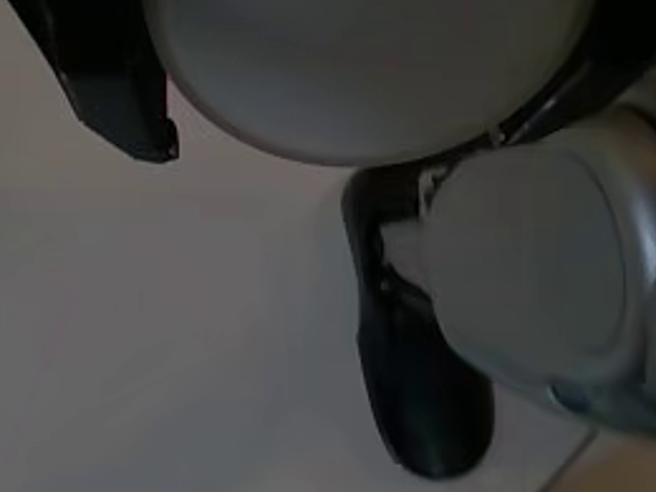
If I'm looking through this camera, how far away is pixel column 455, row 387?
=> 56.9 cm.
Which is further off, pixel column 609, row 155 or pixel column 341, row 445?
=> Pixel column 341, row 445.
Checking: how far is pixel column 571, row 1 from my camera right now?
=> 8.6 cm.
What is the distance between the camera and pixel column 528, row 109?
=> 10.2 cm.
Camera-to-pixel column 369, row 92 range?
=> 9.1 cm.
What's the range from the camera to pixel column 324, row 140?
=> 9.5 cm.
